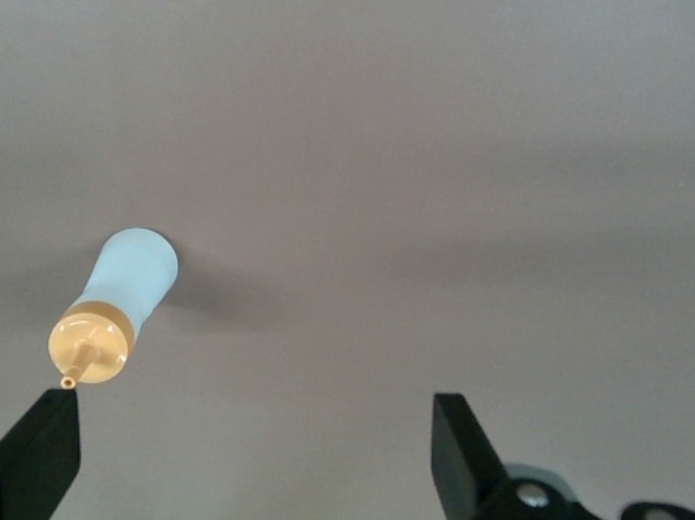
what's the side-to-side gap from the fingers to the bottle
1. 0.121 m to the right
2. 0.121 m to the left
2
